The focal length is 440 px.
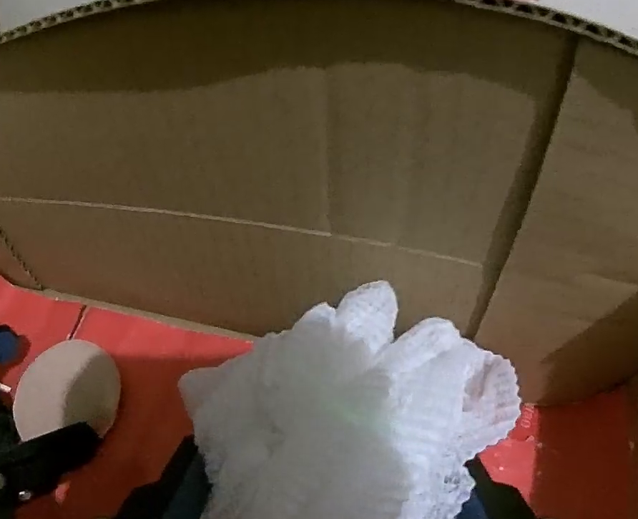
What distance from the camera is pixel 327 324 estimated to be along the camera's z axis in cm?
10.6

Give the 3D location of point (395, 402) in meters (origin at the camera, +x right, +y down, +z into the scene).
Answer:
(0.017, 0.030, 0.089)

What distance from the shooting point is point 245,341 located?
7.00 inches

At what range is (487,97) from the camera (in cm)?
7.9

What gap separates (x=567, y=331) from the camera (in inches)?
4.66

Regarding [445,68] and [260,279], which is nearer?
[445,68]

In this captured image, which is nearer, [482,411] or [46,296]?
[482,411]

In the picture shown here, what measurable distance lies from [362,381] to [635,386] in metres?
0.109

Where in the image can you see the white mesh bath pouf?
(350, 444)

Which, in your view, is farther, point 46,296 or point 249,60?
point 46,296

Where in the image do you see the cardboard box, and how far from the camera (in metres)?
(250, 179), 0.114 metres

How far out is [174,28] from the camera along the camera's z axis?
0.084 m

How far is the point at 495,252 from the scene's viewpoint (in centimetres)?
10.8

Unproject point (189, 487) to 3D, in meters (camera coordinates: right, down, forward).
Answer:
(-0.030, 0.051, 0.088)

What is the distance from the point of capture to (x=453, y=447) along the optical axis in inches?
3.45

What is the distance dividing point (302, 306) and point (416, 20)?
0.103 meters

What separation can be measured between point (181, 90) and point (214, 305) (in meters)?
0.092

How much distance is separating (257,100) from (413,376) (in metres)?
0.072

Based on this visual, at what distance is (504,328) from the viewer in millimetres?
127
